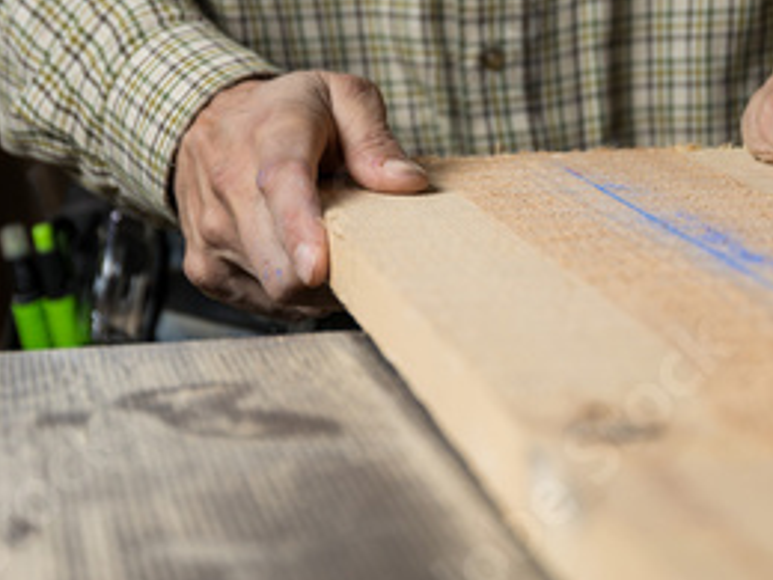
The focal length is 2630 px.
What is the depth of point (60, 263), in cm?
121.9
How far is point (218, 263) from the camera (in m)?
1.022
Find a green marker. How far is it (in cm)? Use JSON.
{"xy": [25, 290], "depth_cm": 119.3}
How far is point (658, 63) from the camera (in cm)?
126.8
